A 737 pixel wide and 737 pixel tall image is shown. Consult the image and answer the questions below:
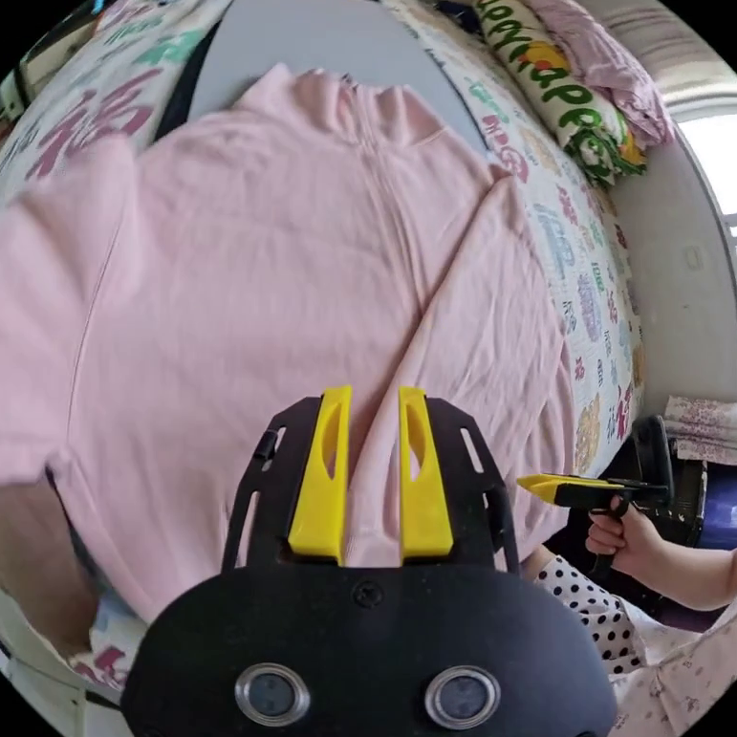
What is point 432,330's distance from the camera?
9.08 inches

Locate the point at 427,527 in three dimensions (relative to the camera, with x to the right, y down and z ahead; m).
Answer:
(0.015, 0.041, 0.062)

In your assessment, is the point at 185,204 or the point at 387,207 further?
the point at 387,207

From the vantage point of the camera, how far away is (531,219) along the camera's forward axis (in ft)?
1.209

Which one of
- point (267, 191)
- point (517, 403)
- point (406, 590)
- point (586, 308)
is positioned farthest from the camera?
point (586, 308)

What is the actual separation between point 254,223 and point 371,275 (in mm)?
106

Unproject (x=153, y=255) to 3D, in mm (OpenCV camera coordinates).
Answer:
(-163, -87, 156)

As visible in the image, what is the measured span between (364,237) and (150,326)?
0.186 metres

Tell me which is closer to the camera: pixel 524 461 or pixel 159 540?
pixel 159 540

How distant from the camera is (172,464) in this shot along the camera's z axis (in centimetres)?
15.3

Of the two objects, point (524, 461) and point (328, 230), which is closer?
point (328, 230)

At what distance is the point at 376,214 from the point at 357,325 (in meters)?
0.110

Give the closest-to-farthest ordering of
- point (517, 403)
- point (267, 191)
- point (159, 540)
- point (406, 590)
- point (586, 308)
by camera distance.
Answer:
point (406, 590)
point (159, 540)
point (267, 191)
point (517, 403)
point (586, 308)

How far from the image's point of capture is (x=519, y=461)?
28.7cm

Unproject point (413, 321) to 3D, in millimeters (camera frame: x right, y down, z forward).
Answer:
(39, -42, 234)

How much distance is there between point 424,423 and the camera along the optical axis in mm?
96

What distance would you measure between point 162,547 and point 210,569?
4.2cm

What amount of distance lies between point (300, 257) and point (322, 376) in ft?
0.315

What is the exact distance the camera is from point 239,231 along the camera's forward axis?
18.3 centimetres

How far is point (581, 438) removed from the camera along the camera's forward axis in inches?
16.34

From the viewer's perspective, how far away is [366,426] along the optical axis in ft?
0.692

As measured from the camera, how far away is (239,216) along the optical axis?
18.3 cm
